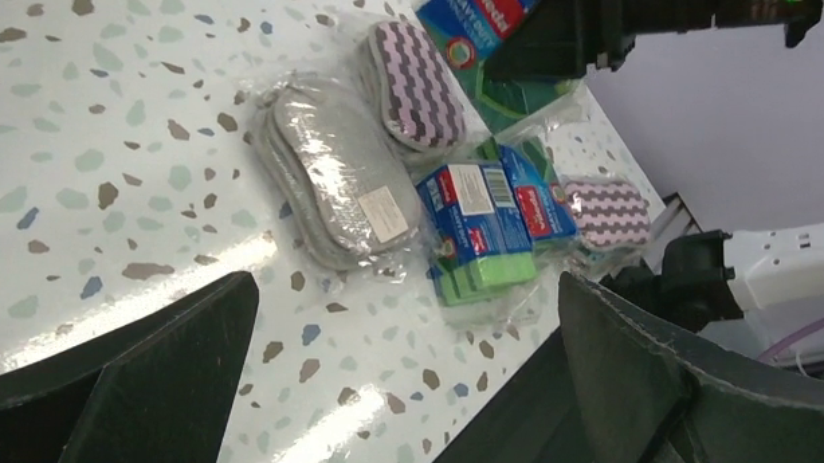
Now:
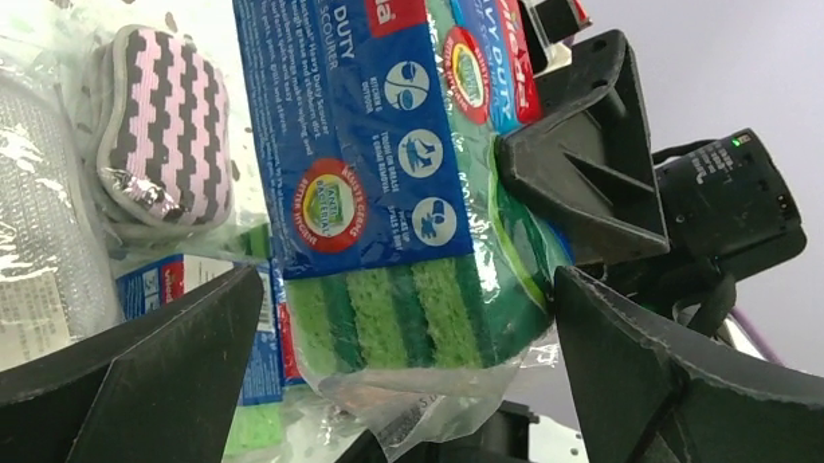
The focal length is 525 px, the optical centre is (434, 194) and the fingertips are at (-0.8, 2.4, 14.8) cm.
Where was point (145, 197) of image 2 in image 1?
[415, 134]
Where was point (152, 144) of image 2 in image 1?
[409, 99]
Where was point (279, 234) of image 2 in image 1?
[502, 143]
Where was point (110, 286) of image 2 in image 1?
[415, 192]
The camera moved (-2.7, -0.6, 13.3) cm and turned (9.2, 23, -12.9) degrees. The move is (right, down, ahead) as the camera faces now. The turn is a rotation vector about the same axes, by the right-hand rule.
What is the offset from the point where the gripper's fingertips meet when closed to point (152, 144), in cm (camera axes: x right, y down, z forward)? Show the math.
In image 1: (409, 99)
Lens distortion: too large to triangulate
Depth ≈ 32.0 cm
Right of the camera ≈ -17.4 cm
Down from the camera ≈ -3.1 cm
From the fingertips = (right, down, depth) - fingertips = (-17.4, -3.1, 32.0) - (-0.8, 2.4, 14.8) = (-16.6, -5.5, 17.2) cm
Between the fingers? no
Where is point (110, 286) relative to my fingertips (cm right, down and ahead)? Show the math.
In image 1: (415, 192)
Lens distortion: too large to triangulate
Depth ≈ 26.8 cm
Right of the camera ≈ -16.7 cm
Down from the camera ≈ 4.7 cm
From the fingertips = (right, down, depth) - fingertips = (-16.7, 4.7, 26.8) - (-0.8, 2.4, 14.8) = (-15.9, 2.3, 12.0) cm
Between the fingers? no
